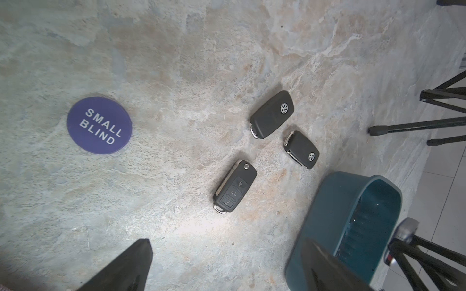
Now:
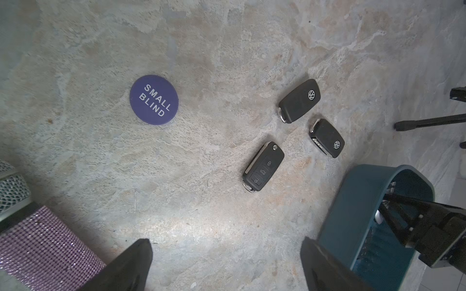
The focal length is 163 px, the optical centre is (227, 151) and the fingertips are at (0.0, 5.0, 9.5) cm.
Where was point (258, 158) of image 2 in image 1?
[229, 178]
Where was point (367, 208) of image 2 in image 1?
[342, 214]
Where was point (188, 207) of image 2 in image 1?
[153, 236]
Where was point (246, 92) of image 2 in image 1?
[214, 108]
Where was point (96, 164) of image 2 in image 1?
[32, 206]
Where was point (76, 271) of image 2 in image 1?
out of view
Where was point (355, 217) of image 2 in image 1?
[332, 222]
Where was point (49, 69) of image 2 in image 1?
out of view
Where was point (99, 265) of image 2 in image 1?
out of view
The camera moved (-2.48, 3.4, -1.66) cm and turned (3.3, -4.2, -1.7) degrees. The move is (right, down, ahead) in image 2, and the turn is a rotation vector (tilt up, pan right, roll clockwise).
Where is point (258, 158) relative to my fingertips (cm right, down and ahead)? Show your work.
Match in image 1: (229, 178)
Lens distortion: small
Without the rotation = (229, 178) rotated by (-3.3, 4.2, 1.7) degrees = (240, 188)
Shift in y = 188 - 158 = 30 px
Pixels from centre = 188 - 151 = 37 px
Depth = (focal length * move down - pixels from centre * move ahead) / shift = (163 * 3.4 - 37 * (-1.66)) / 30 = (554.2 - (-61.42)) / 30 = 615.62 / 30 = 20.5 cm
Right of the camera = (x - centre x) * depth / focal length = (258 - 227) * 20.5 / 163 = 3.9 cm
Down from the camera = (y - centre y) * depth / focal length = (158 - 151) * 20.5 / 163 = 0.9 cm
Offset = (right, down, depth) - fingertips = (3.9, 0.9, 20.5) - (0.0, 5.0, 9.5) = (3.9, -4.1, 11.0) cm
Would closing now pinch that exact spot? no
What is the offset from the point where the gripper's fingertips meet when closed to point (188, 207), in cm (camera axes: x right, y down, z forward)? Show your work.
Match in image 1: (153, 236)
Lens distortion: small
Without the rotation = (153, 236) rotated by (-3.3, 4.2, 1.7) degrees = (162, 243)
Shift in y = 243 - 207 = 36 px
Pixels from centre = 243 - 151 = 92 px
Depth = (focal length * move down - pixels from centre * move ahead) / shift = (163 * 3.4 - 92 * (-1.66)) / 36 = (554.2 - (-152.72)) / 36 = 706.92 / 36 = 19.6 cm
Right of the camera: about -4.6 cm
Down from the camera: about 6.2 cm
Offset = (right, down, depth) - fingertips = (-4.6, 6.2, 19.6) - (0.0, 5.0, 9.5) = (-4.6, 1.2, 10.1) cm
Would closing now pinch that exact spot? no
